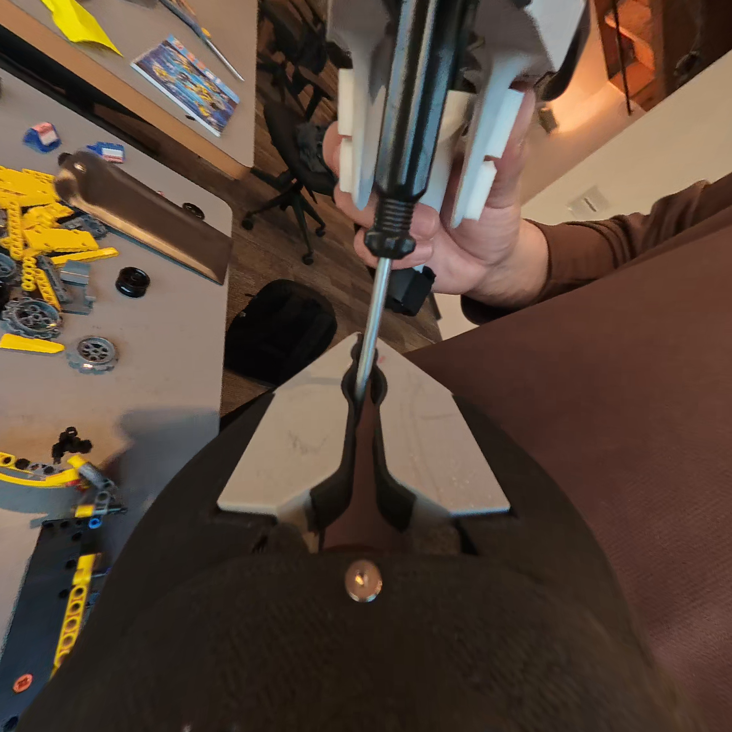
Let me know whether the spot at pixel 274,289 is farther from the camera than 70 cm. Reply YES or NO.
YES

